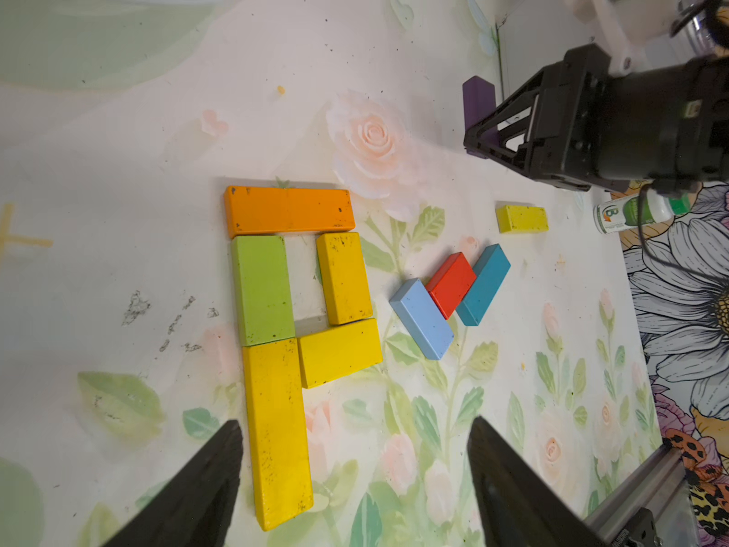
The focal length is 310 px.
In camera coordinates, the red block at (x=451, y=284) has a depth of 274mm.
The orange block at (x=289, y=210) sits 142mm from the gripper's fingertips.
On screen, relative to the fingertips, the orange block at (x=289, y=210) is higher.
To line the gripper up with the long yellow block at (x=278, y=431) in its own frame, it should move 46mm left and 68mm down.
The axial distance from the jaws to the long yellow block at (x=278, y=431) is 52mm.
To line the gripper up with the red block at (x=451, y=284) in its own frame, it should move 82mm right and 50mm down.
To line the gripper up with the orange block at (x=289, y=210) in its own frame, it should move 45mm left and 27mm up.
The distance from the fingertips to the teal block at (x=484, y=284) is 240mm.
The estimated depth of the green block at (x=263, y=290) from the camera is 182mm.
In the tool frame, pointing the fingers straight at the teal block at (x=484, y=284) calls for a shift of 122mm right and 63mm down.
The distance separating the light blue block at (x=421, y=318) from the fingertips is 160mm.
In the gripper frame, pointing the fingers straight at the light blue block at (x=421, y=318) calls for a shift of 50mm right and 59mm down.
